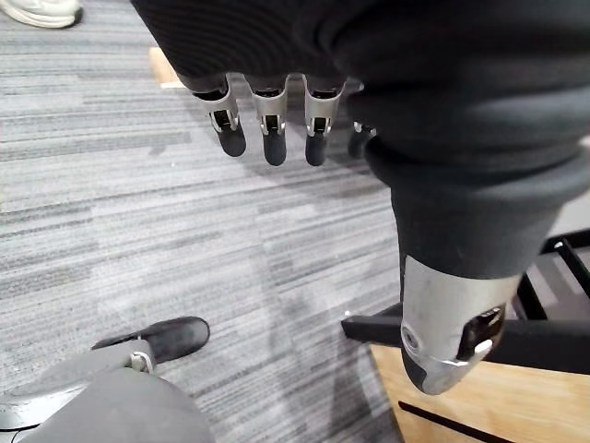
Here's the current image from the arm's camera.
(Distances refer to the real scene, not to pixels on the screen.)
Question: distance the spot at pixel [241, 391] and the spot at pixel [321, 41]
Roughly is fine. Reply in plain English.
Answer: roughly 60 cm

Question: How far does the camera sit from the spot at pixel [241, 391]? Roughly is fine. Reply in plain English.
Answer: Around 53 cm.

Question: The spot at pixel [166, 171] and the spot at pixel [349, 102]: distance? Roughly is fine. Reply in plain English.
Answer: That's roughly 63 cm.

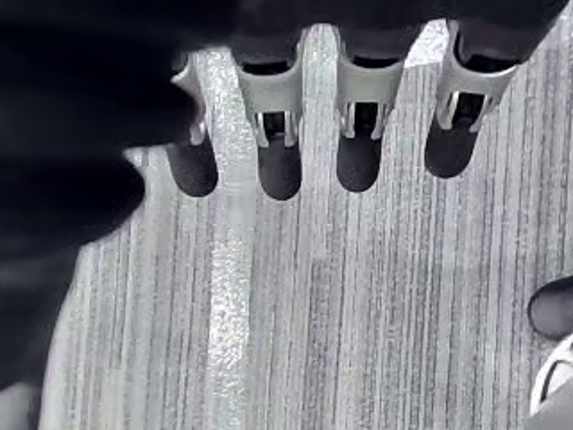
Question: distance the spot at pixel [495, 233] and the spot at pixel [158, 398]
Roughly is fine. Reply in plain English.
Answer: roughly 42 cm

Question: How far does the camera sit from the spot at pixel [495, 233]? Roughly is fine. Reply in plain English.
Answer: Around 54 cm.

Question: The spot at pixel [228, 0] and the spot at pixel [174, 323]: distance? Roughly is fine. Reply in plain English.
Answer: That's roughly 60 cm.

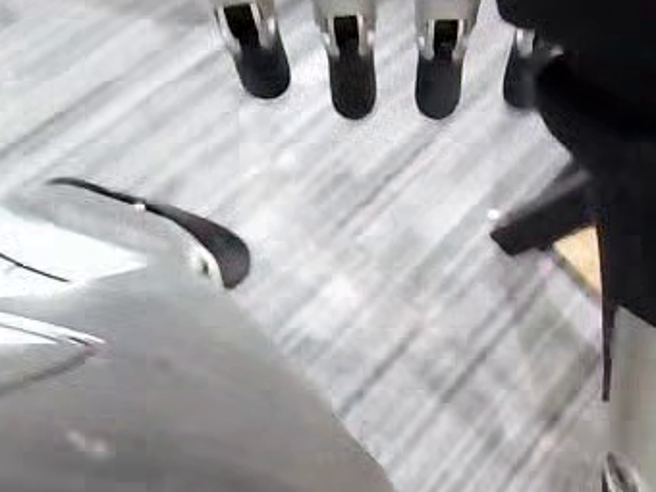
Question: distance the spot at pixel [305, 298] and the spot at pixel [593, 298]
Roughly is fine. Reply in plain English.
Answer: roughly 33 cm

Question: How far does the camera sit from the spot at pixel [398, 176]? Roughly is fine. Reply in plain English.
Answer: Around 65 cm.

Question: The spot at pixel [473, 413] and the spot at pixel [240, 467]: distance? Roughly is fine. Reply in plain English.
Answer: That's roughly 49 cm.

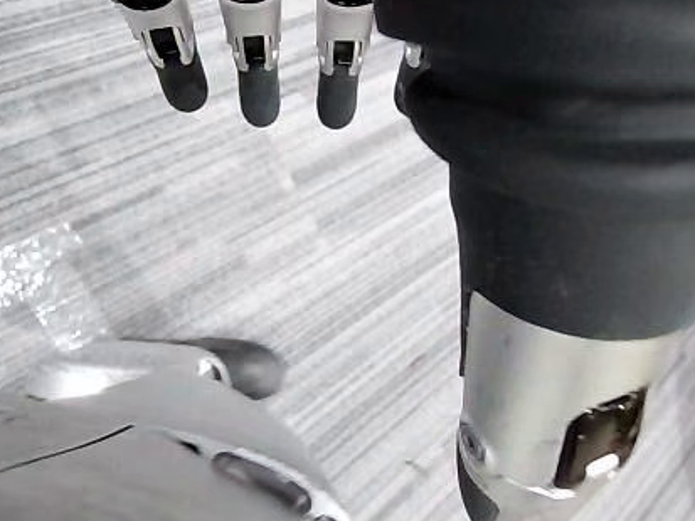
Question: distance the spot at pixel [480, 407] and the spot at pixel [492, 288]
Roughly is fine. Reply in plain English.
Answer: roughly 3 cm

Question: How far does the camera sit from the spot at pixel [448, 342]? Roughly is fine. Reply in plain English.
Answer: Around 76 cm.

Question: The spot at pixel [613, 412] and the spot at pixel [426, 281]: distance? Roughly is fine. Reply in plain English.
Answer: That's roughly 67 cm.

